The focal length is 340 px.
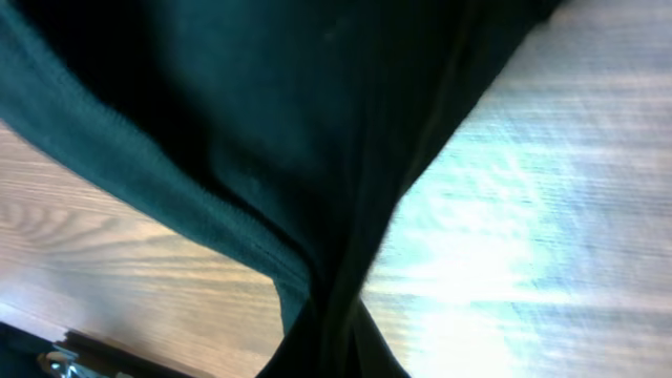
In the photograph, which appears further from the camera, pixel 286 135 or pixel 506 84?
pixel 286 135

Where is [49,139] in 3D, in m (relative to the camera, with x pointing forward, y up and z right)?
(0.198, 0.028, -0.166)

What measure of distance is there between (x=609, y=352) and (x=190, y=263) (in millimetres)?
224

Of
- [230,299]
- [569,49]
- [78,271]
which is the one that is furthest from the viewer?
[78,271]

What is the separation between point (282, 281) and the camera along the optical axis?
0.182 metres

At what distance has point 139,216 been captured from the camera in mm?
216

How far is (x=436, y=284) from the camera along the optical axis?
0.500 feet

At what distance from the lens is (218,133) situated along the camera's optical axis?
0.496 ft

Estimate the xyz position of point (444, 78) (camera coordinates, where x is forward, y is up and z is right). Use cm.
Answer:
(10.4, 3.4, 3.4)

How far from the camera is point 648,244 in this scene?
0.109 meters

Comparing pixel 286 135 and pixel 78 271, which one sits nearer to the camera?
pixel 286 135

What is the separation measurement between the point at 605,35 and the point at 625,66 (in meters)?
0.010

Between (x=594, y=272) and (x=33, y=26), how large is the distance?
0.848 feet

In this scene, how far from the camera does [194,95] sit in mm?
145

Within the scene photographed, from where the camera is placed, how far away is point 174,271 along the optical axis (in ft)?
0.778

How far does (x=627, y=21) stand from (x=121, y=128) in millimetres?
197

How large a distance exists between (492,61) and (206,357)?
31.8 cm

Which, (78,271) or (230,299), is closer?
(230,299)

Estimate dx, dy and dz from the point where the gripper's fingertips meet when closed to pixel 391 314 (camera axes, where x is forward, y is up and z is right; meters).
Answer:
(0.080, -0.031, 0.030)

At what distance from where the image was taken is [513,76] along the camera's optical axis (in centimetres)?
9.8

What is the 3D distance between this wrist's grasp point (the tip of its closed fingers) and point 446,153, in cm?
6.6

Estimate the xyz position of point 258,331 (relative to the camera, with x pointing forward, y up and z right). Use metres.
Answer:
(0.238, -0.101, -0.052)

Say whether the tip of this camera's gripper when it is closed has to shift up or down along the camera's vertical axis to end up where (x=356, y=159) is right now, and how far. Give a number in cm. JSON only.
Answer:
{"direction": "up", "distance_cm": 4.6}

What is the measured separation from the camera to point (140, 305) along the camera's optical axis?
29.4 centimetres

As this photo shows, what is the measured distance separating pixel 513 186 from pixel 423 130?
1.43 inches

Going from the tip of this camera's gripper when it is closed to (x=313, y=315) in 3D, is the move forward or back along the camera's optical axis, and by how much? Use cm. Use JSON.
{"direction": "back", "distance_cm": 1.8}

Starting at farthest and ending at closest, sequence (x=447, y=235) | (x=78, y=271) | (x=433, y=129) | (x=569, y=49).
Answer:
1. (x=78, y=271)
2. (x=447, y=235)
3. (x=433, y=129)
4. (x=569, y=49)
